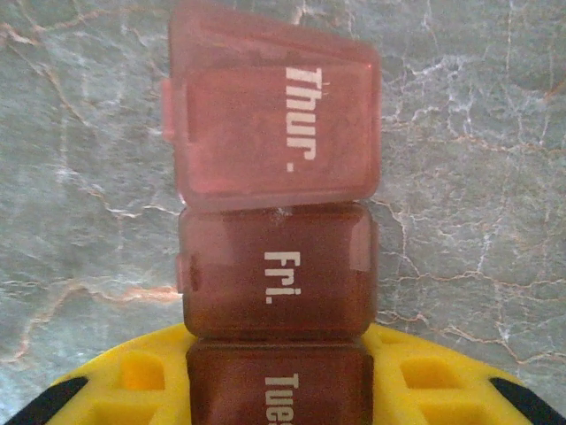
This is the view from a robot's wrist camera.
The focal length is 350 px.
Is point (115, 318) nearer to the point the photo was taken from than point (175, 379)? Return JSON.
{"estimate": false}
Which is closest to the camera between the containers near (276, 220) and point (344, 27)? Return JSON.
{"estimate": "containers near (276, 220)"}
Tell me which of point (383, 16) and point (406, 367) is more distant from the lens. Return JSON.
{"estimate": "point (383, 16)"}
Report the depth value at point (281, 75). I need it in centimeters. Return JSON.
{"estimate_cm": 6.6}
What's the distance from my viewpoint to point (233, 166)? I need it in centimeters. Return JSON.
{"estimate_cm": 6.8}
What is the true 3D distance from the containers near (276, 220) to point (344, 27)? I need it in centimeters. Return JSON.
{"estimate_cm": 7.2}
